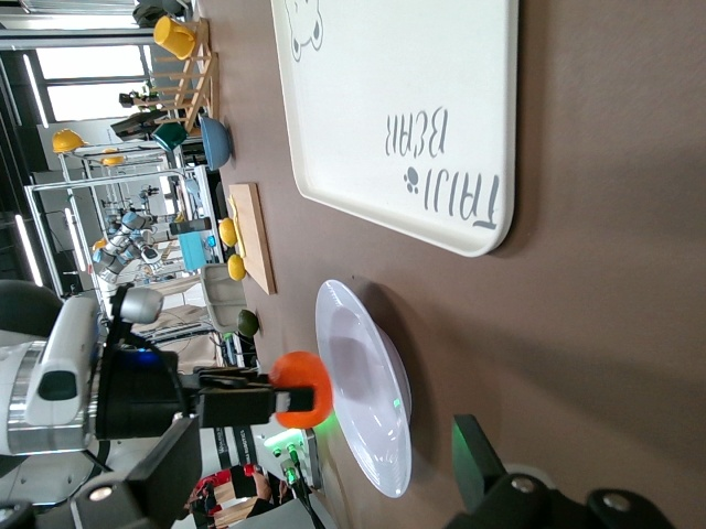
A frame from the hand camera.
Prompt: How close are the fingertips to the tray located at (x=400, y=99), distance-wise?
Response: 22.9 cm

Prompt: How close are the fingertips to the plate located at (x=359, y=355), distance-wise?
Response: 31.4 cm

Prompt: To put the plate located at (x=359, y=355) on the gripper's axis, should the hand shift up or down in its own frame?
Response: down

